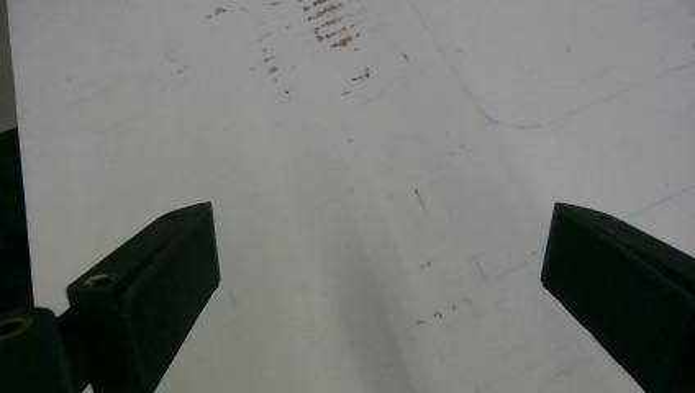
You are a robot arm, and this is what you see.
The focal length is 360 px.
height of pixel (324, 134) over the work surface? Its height is 0.0 centimetres.
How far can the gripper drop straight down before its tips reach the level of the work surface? The tips are 10.0 centimetres up.
